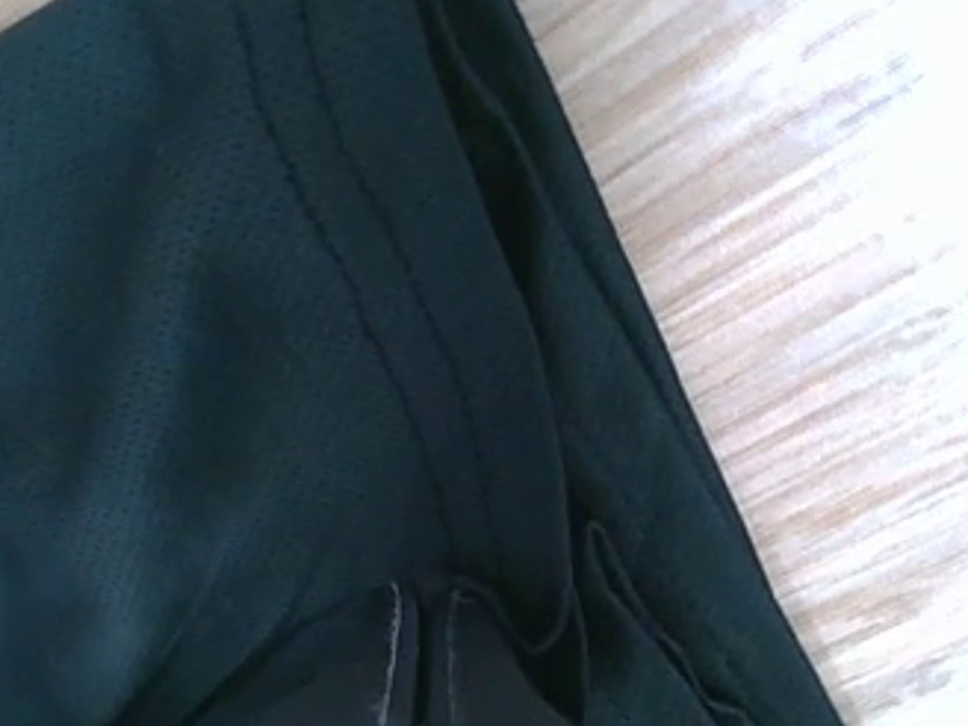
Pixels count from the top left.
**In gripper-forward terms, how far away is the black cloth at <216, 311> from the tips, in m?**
approx. 0.026m

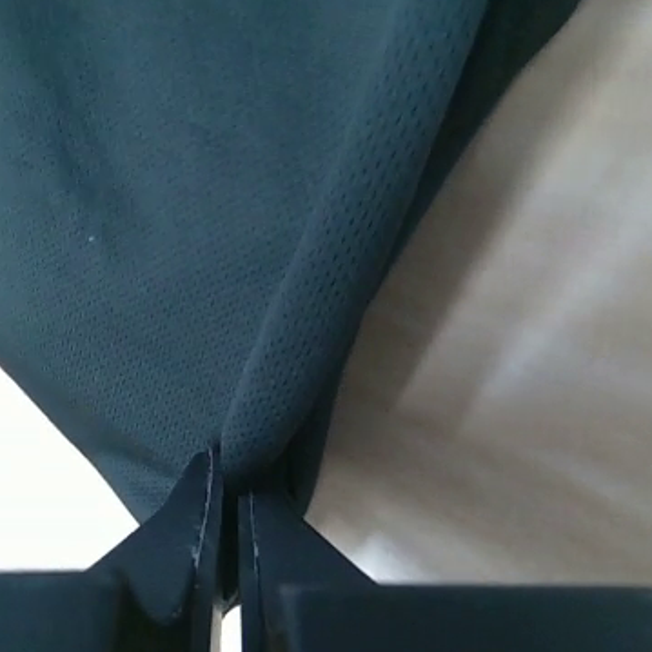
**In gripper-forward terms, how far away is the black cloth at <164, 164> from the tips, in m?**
approx. 0.059m

